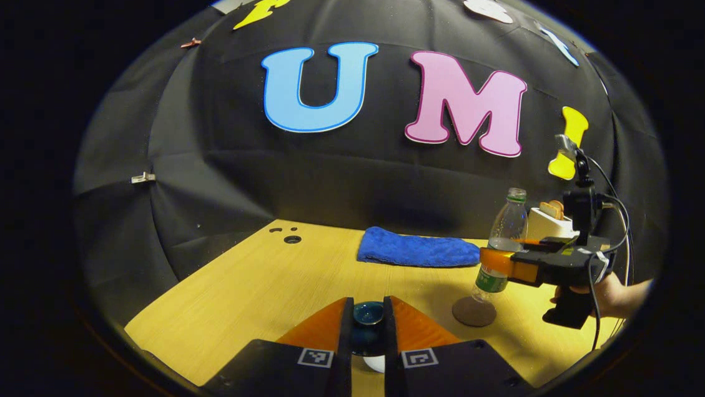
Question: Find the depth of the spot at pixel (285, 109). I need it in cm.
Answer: About 48.3 cm

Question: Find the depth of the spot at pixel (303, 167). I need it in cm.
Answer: About 56.9 cm

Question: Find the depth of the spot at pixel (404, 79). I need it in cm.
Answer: About 41.3 cm

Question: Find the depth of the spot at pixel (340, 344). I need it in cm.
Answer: About 7.3 cm

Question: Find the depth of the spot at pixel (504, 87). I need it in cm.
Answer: About 34.0 cm

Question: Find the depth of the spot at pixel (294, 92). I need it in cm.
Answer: About 46.1 cm

